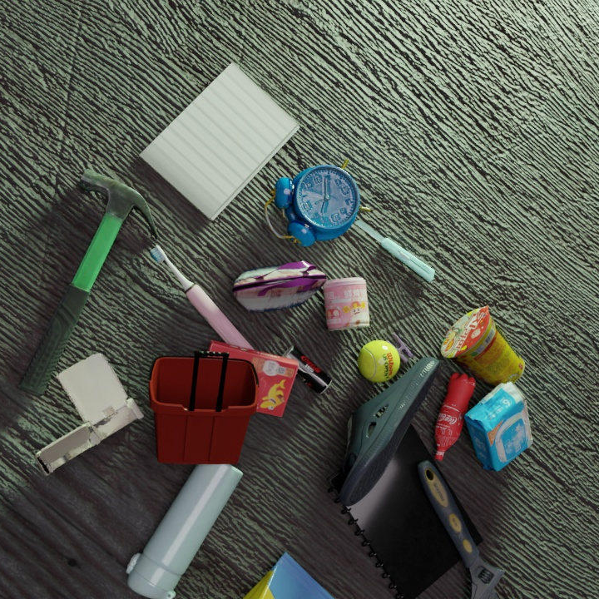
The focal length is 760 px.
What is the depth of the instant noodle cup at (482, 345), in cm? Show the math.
Endpoints: (468, 312), (514, 382)
True size ≈ 13.4 cm
Size in the image = √((514 - 468)² + (382 - 312)²) = 84 px
Depth = focal length × true size / size in the image = 760 × 13.4 / 84 = 121.2 cm
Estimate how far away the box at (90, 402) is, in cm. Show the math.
Endpoints: (35, 457), (133, 398)
True size ≈ 14.8 cm
Size in the image = √((133 - 35)² + (457 - 398)²) = 114 px
Depth = focal length × true size / size in the image = 760 × 14.8 / 114 = 98.7 cm
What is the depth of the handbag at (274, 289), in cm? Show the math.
Endpoints: (233, 295), (327, 277)
True size ≈ 13.6 cm
Size in the image = √((327 - 233)² + (295 - 277)²) = 96 px
Depth = focal length × true size / size in the image = 760 × 13.6 / 96 = 107.7 cm
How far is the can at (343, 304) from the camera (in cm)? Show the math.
Endpoints: (343, 277), (349, 329)
True size ≈ 7.9 cm
Size in the image = √((349 - 343)² + (329 - 277)²) = 52 px
Depth = focal length × true size / size in the image = 760 × 7.9 / 52 = 115.5 cm
